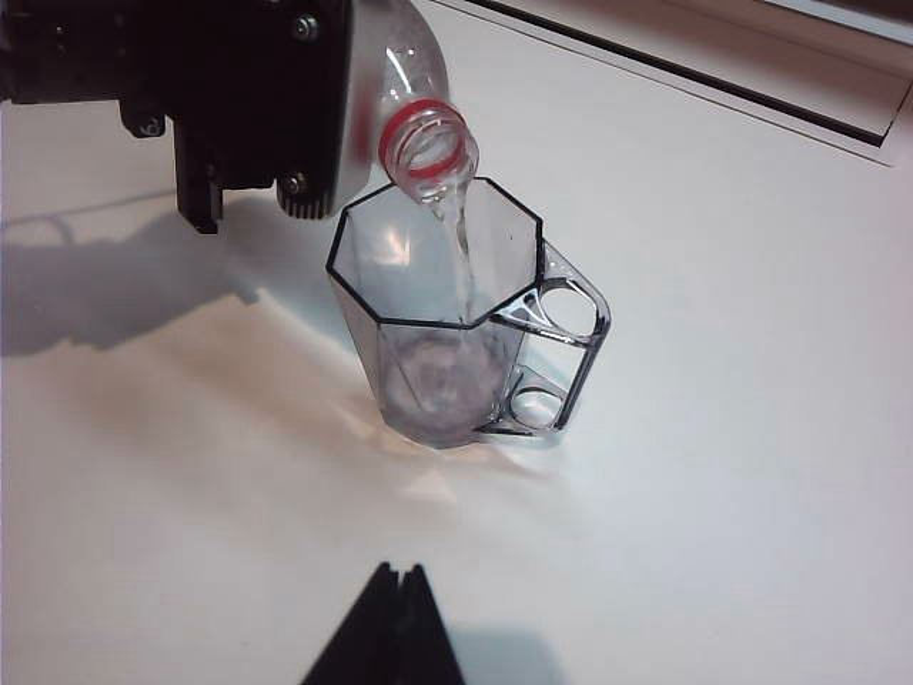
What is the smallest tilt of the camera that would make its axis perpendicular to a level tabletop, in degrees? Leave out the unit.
36
